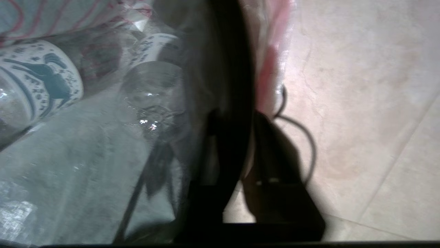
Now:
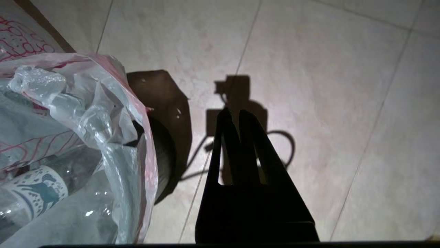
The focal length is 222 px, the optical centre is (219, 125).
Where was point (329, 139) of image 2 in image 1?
[417, 45]
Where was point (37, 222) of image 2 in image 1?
[71, 157]
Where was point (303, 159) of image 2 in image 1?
[379, 74]
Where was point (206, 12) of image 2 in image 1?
out of view
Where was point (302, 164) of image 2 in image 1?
[377, 80]
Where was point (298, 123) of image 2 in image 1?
[381, 25]
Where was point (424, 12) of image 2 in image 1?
out of view
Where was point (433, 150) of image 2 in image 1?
out of view
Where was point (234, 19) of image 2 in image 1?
out of view
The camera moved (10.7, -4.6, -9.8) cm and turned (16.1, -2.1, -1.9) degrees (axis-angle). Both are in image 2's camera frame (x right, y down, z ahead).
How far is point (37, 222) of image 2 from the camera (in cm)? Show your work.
Same point in image 1: (71, 157)
Lens distortion: small
Without the rotation = (71, 157) rotated by (-16.1, 2.1, 1.9) degrees = (69, 218)
Shift in x = 69 - 37 = 32 px
Pixels from centre = 69 - 219 = -150 px
Depth = (focal length * move right - pixels from centre * move ahead) / shift = (222 * 10.7 - (-150) * (-9.8)) / 32 = (2375.4 - 1470) / 32 = 905.4 / 32 = 28.3 cm
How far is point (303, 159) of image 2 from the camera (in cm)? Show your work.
Same point in image 1: (379, 74)
Lens distortion: small
Without the rotation = (379, 74) rotated by (-16.1, 2.1, 1.9) degrees = (389, 142)
Shift in x = 389 - 303 = 86 px
Pixels from centre = 389 - 219 = 170 px
Depth = (focal length * move right - pixels from centre * move ahead) / shift = (222 * 10.7 - 170 * (-9.8)) / 86 = (2375.4 - (-1666)) / 86 = 4041.4 / 86 = 47.0 cm
